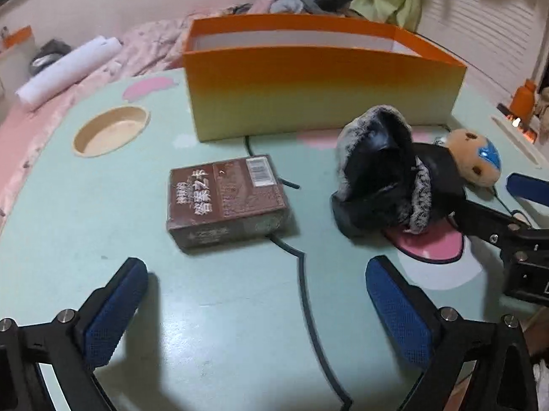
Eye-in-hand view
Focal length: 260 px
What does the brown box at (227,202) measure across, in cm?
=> around 5.5 centimetres
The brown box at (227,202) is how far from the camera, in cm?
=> around 11.8 centimetres
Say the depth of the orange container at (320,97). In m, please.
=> around 0.172 metres
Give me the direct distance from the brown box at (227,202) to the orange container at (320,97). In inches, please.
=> around 4.2 inches
